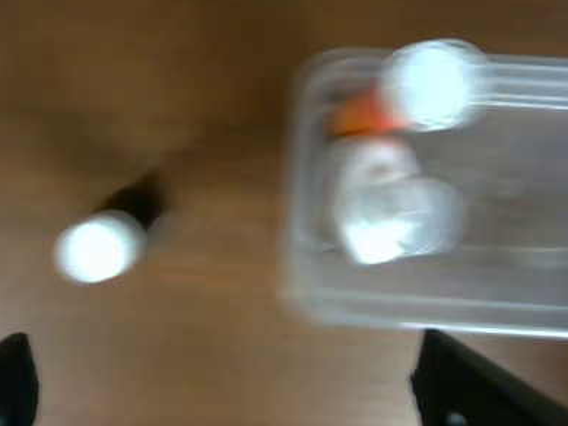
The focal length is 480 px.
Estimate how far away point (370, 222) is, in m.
0.225
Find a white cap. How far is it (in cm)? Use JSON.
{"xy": [101, 245], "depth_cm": 21.6}
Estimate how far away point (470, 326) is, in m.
0.330
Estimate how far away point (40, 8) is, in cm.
31.3
